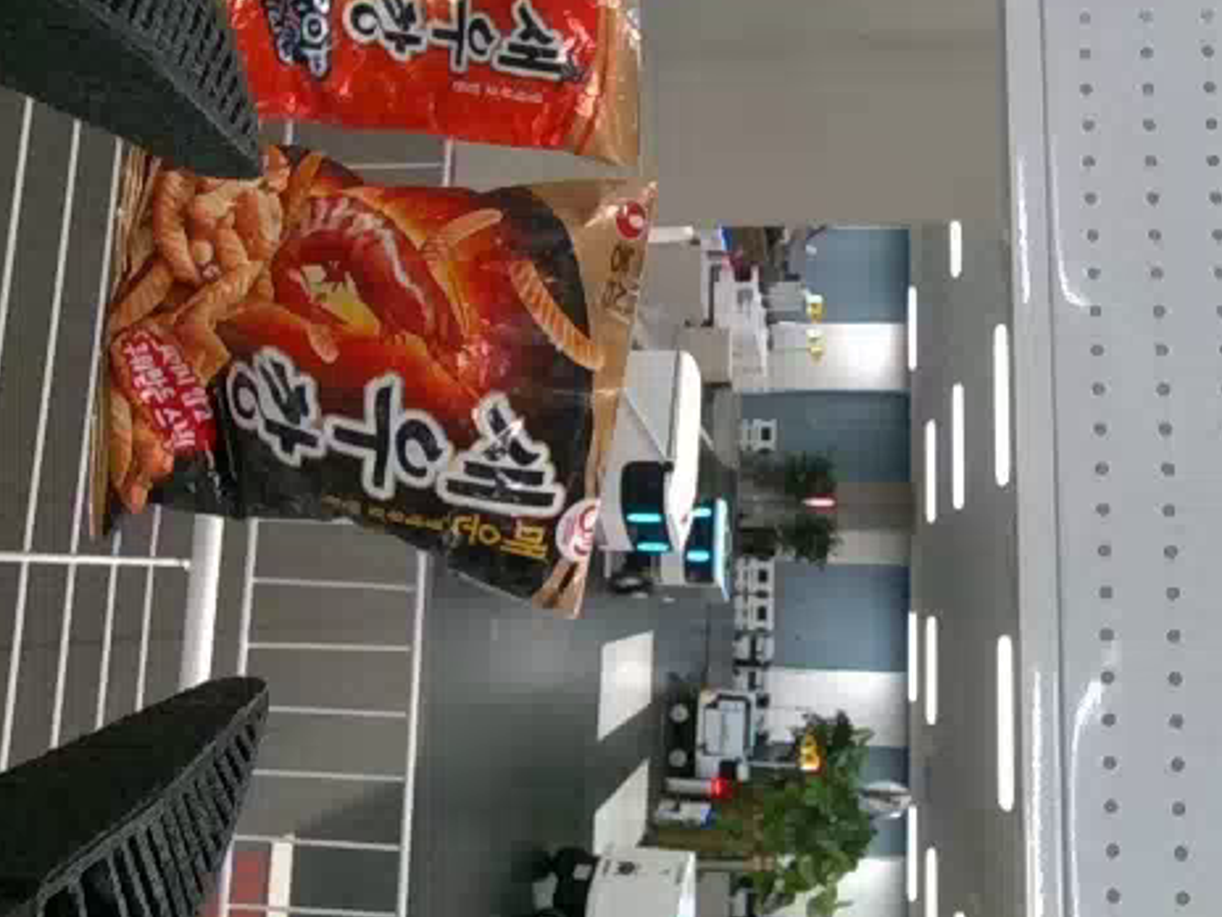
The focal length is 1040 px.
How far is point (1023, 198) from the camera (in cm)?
42.6
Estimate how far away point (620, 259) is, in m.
0.383
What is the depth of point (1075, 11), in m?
0.436
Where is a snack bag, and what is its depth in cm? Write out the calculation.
Location: (398, 362)
Edge pixels: (109, 327), (618, 400)
Apparent size = √((618 - 109)² + (400 - 327)²) = 514 px
Real size ≈ 19.1 cm
Distance from the camera = focal length × real size / apparent size = 1040 × 19.1 / 514 = 38.6 cm
